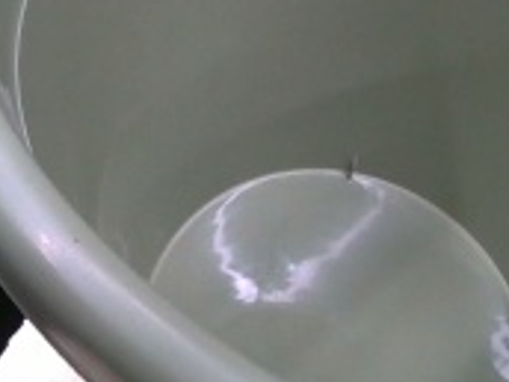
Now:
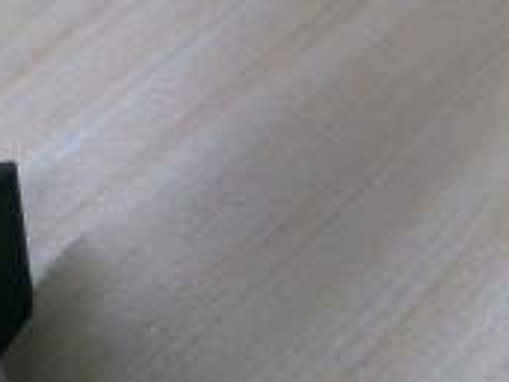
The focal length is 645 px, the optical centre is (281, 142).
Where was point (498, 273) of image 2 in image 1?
out of view
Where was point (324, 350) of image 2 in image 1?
out of view
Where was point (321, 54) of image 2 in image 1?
out of view
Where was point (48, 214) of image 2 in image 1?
out of view
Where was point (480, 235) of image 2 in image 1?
out of view
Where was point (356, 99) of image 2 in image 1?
out of view
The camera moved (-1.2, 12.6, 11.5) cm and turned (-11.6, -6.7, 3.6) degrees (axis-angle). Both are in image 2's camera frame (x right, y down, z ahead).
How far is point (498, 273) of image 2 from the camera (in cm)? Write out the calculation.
Same point in image 1: out of view, so can't triangulate
Depth ≈ 9.9 cm
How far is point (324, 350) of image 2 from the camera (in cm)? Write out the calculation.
Same point in image 1: out of view, so can't triangulate
Depth ≈ 9.4 cm
